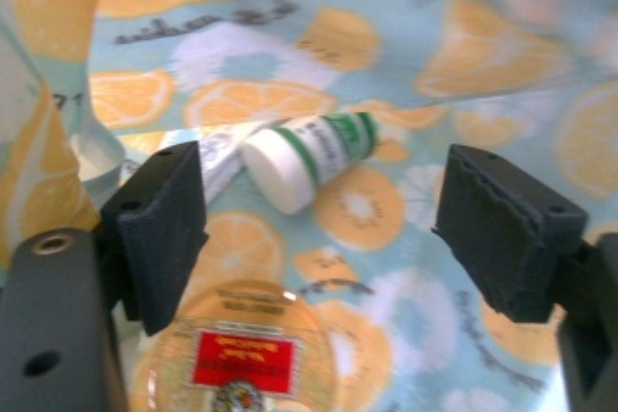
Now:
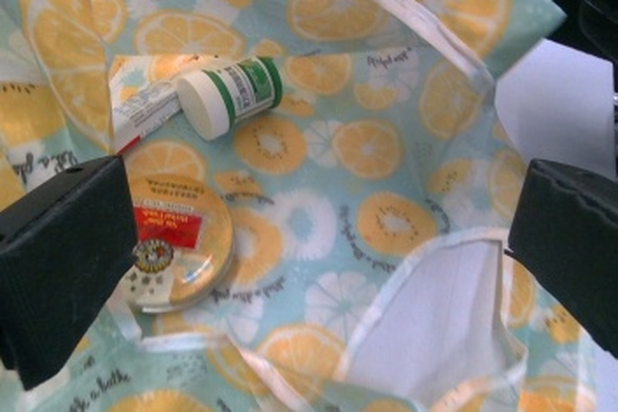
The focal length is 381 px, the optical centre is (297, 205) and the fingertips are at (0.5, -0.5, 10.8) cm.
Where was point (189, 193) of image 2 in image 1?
[273, 307]
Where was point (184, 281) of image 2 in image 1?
out of view
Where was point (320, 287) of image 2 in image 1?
out of view
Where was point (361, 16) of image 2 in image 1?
[526, 64]
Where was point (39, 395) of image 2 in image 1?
out of view
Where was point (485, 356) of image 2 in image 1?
out of view
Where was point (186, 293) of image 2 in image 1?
out of view
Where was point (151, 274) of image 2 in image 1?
out of view
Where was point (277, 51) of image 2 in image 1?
[380, 108]
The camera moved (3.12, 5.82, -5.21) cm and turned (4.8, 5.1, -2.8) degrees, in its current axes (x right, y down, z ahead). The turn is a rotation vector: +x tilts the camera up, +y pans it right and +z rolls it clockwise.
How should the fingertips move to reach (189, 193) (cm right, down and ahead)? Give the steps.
Same point in image 1: (273, 307)
Lens distortion: small
Without the rotation = (273, 307) rotated by (-4.8, -5.1, 2.8) degrees = (232, 341)
Disparity in y = 341 - 193 = 148 px
Pixels from centre = 341 - 205 = 136 px
Depth = (focal length · move down - pixels from centre · move ahead) / disparity = (381 · 5.82 - 136 · (-5.21)) / 148 = (2217.42 - (-708.56)) / 148 = 2925.98 / 148 = 19.8 cm
Right of the camera = (x - centre x) · depth / focal length = (189 - 297) · 19.8 / 381 = -5.6 cm
Down from the camera = (y - centre y) · depth / focal length = (193 - 205) · 19.8 / 381 = -0.6 cm
Offset = (right, down, depth) - fingertips = (-5.6, -0.6, 19.8) - (0.5, -0.5, 10.8) = (-6.1, -0.1, 9.0) cm
Would closing now pinch that exact spot? no
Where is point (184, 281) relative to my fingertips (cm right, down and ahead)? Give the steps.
Same point in image 1: out of view, so can't triangulate
Depth by eye ≈ 17.5 cm
Right of the camera = (x - centre x) · depth / focal length = (184 - 297) · 17.5 / 381 = -5.2 cm
Down from the camera = (y - centre y) · depth / focal length = (281 - 205) · 17.5 / 381 = 3.5 cm
Offset = (right, down, depth) - fingertips = (-5.2, 3.5, 17.5) - (0.5, -0.5, 10.8) = (-5.7, 4.0, 6.7) cm
Would closing now pinch that exact spot? no
